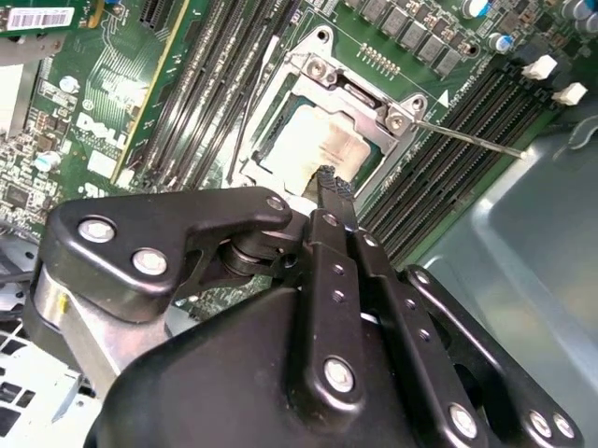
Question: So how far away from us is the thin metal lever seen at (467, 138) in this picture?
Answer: It's 7.2 inches away.

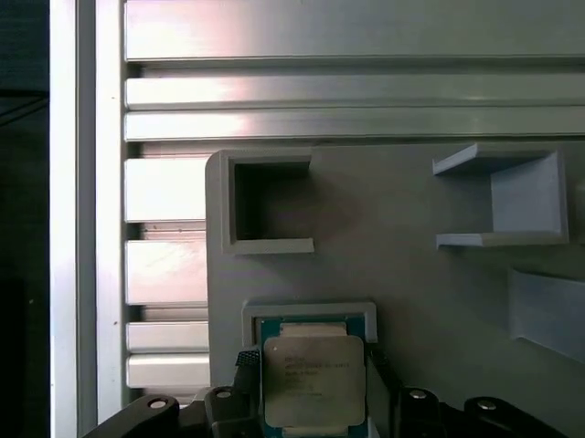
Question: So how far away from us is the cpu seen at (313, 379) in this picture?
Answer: It's 6.0 inches away.

